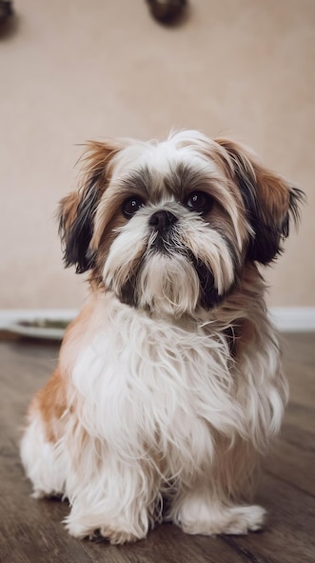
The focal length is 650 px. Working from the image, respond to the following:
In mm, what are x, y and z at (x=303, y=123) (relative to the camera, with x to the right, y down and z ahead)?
(1211, -1314, 5431)

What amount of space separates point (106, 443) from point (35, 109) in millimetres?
3807

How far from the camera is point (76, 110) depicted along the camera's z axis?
4.77m

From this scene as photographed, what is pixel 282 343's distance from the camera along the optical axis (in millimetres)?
1401

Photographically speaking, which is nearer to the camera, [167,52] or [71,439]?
[71,439]

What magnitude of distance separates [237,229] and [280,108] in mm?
4468

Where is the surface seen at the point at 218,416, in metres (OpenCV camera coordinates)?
(0.12, 0.26, 1.23)

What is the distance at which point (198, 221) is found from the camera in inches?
46.6

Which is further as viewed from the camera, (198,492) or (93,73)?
(93,73)

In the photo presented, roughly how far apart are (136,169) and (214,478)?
647 millimetres

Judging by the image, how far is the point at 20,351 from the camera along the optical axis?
3876mm

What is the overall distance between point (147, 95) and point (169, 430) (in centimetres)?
409

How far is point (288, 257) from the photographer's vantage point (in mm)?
5417

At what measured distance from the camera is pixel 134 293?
1215 mm

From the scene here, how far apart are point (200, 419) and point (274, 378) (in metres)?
0.18

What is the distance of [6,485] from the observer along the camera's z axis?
1.61 meters

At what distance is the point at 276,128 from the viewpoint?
5.34 meters

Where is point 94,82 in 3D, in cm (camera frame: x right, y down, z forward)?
(-46, -146, 480)

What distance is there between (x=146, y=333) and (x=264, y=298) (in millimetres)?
273

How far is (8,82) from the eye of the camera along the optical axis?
4579 mm

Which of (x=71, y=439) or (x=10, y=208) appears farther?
(x=10, y=208)
